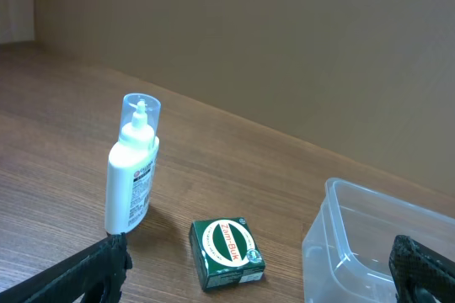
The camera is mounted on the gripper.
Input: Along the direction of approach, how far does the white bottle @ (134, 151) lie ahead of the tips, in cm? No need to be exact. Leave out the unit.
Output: 14
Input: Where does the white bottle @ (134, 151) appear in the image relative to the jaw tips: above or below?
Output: above
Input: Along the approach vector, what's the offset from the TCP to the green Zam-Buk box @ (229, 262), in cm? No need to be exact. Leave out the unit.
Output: 12
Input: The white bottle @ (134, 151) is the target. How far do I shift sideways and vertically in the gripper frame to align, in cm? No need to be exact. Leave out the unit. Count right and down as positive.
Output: (-11, 3)
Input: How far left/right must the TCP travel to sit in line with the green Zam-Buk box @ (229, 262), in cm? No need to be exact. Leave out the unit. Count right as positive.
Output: -3
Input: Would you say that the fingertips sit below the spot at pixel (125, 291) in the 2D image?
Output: no
